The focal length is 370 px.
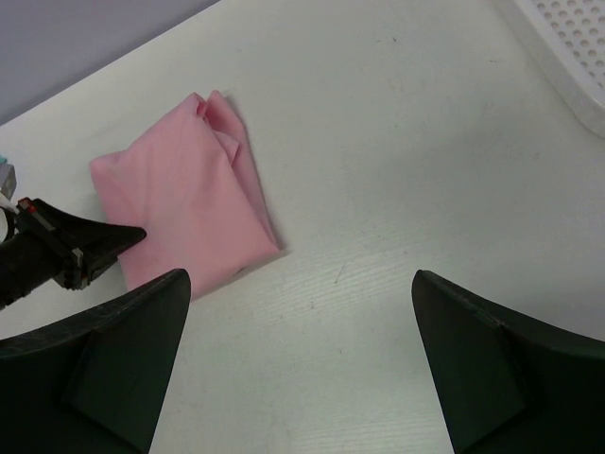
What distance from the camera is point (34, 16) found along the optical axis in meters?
0.47

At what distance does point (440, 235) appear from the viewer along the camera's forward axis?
350mm

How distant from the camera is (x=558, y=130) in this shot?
1.077ft

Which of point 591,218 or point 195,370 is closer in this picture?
point 591,218

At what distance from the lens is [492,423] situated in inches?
3.33

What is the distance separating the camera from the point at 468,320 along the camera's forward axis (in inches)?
3.78

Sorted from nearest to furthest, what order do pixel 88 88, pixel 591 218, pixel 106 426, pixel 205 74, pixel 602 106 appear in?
1. pixel 106 426
2. pixel 602 106
3. pixel 591 218
4. pixel 205 74
5. pixel 88 88

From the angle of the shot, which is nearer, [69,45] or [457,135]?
[457,135]

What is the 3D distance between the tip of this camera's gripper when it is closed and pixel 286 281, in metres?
0.25

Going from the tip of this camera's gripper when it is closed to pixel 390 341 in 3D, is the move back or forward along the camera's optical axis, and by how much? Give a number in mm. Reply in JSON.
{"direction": "forward", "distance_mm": 202}

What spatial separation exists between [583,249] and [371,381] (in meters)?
0.22

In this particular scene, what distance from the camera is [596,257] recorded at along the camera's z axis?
0.992ft

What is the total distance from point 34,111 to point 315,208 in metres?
0.54

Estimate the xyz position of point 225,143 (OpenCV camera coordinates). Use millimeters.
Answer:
(-88, -97, 437)

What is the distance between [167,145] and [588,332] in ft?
1.49

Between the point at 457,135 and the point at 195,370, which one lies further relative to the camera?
the point at 195,370

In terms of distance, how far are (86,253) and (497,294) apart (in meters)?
0.42

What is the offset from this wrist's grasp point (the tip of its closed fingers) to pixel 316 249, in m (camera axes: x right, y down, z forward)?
(0.019, 0.006, 0.245)

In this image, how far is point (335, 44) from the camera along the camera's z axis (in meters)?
0.43

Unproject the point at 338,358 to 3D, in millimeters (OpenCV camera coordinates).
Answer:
(38, 131, 366)

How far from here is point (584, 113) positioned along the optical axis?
1.017ft

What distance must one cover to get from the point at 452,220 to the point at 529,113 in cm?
12.0

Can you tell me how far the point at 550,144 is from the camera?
0.33 m

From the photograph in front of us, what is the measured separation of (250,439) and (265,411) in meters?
0.03

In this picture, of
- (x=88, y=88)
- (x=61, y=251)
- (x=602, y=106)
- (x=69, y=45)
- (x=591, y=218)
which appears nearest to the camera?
(x=602, y=106)

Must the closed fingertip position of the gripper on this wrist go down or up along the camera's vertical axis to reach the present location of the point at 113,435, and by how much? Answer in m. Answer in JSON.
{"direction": "down", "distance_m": 0.034}

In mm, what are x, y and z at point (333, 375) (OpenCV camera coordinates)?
(32, 148, 365)
